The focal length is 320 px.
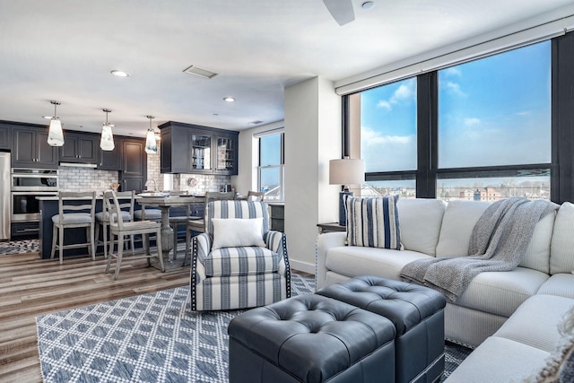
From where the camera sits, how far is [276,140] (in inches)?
248

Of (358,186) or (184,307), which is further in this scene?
(358,186)

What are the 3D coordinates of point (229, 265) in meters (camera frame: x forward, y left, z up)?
(2.51, 0.46, -0.59)

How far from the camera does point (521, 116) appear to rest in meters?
2.76

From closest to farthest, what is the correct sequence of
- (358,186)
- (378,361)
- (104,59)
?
1. (378,361)
2. (104,59)
3. (358,186)

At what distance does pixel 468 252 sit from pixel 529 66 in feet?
5.63

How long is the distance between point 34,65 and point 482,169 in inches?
185

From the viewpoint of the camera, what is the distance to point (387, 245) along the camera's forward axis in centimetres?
270

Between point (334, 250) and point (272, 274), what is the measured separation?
56cm

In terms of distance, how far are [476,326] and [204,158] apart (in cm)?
564

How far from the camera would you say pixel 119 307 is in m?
2.66

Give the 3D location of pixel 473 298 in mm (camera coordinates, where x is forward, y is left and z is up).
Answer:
(1858, -1089, -622)

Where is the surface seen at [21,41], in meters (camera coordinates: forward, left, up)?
(2.90, 2.42, 1.36)

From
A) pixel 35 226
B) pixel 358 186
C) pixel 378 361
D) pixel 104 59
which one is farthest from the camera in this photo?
pixel 35 226

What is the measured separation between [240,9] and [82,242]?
4.15 meters

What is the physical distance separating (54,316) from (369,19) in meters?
3.41

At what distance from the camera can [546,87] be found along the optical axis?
2.63 metres

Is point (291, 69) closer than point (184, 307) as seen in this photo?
No

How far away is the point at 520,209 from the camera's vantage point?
86.3 inches

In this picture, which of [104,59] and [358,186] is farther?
[358,186]

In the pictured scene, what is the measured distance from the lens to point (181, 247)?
5375mm

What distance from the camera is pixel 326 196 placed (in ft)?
12.7

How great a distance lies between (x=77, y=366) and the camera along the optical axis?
1760 millimetres
